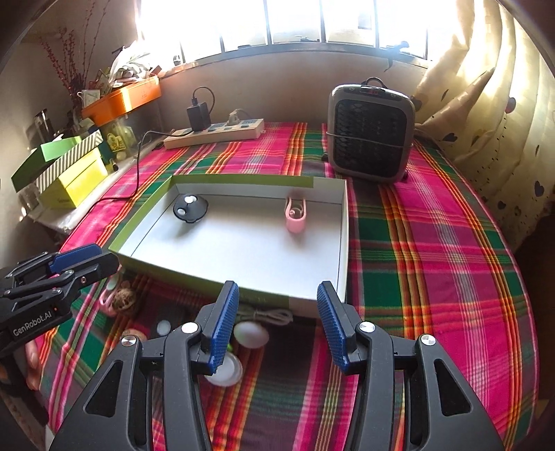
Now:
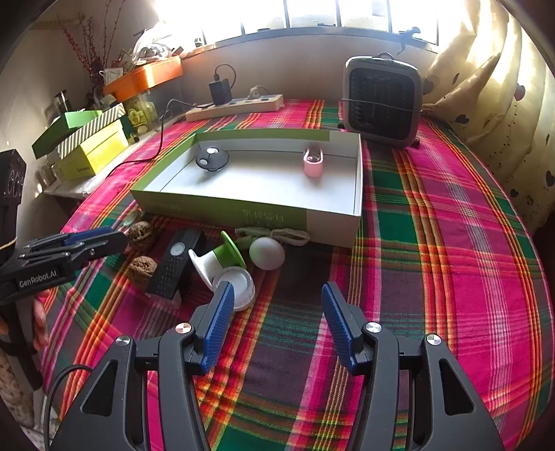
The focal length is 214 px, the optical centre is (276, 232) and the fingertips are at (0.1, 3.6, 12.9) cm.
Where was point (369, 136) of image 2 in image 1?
[355, 174]
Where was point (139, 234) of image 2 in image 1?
[124, 303]
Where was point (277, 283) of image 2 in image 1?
[262, 359]
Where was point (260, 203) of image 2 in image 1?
[241, 287]
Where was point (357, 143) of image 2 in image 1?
[342, 189]
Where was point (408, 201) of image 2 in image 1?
[395, 256]
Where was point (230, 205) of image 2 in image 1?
[211, 284]
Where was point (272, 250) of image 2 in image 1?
[256, 333]
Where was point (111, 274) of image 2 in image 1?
[102, 336]
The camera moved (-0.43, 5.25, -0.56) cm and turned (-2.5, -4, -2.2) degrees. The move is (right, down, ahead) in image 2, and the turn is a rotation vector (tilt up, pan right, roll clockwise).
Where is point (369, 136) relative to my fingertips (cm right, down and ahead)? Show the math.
Match in image 1: (355, 174)
Lens distortion: too large to triangulate
Depth by eye ≈ 26.9 cm
Right of the camera ≈ 13.8 cm
Down from the camera ≈ -14.0 cm
Offset = (right, down, depth) − fingertips = (13.8, -14.0, 26.9) − (0.1, 3.6, 12.9) = (13.7, -17.6, 14.0) cm
Between the fingers? no
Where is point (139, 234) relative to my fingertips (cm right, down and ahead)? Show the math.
Match in image 1: (124, 303)
Lens distortion: too large to triangulate
Depth by eye ≈ 17.1 cm
Right of the camera ≈ -12.8 cm
Down from the camera ≈ 0.2 cm
Offset = (right, down, depth) − fingertips = (-12.8, 0.2, 17.1) − (0.1, 3.6, 12.9) = (-12.9, -3.4, 4.2) cm
Between the fingers? no
